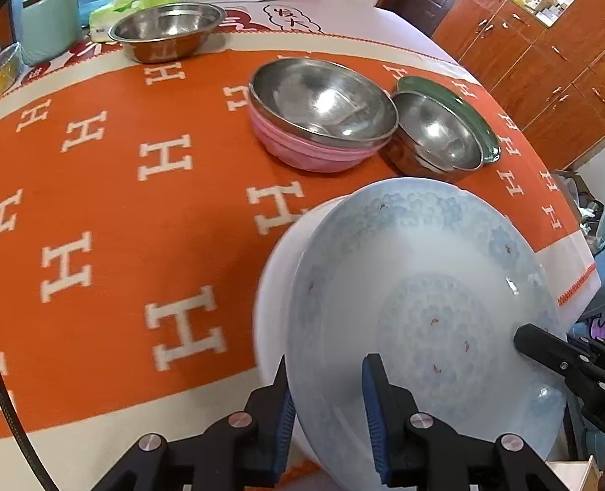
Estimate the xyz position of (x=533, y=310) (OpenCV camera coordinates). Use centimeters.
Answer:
(14.6, 3.7, 14.7)

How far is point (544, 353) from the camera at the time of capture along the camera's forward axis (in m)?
0.125

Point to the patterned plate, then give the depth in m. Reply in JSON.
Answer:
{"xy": [428, 318], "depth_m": 0.140}

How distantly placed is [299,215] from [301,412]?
167 mm

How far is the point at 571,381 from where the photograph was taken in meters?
0.103

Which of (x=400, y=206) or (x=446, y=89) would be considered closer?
(x=400, y=206)

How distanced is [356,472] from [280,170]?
0.225 meters

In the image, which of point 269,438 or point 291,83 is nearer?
point 269,438

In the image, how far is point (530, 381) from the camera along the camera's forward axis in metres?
0.129

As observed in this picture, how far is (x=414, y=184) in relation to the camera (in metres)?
0.151

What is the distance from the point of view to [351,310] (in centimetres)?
12.9

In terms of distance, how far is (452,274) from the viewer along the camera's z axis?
0.154 m

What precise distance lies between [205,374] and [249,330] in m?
0.040

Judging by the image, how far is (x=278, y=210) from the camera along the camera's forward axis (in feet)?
0.757

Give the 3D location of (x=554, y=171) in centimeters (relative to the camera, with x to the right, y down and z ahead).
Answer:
(139.9, -49.2, 123.1)

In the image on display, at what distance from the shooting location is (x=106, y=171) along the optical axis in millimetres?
213

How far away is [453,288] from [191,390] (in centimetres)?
16.4

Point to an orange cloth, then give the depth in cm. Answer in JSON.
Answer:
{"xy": [100, 229], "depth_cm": 18.9}
